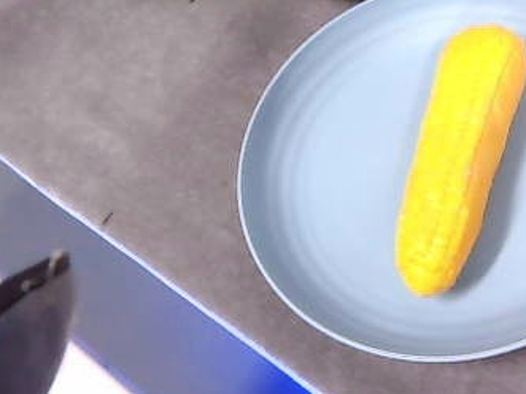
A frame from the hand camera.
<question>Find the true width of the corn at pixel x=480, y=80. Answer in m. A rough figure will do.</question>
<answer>0.04 m</answer>
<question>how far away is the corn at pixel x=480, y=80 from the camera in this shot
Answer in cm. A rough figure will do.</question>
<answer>32 cm</answer>
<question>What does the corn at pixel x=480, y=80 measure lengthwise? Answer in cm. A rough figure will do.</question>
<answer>13 cm</answer>
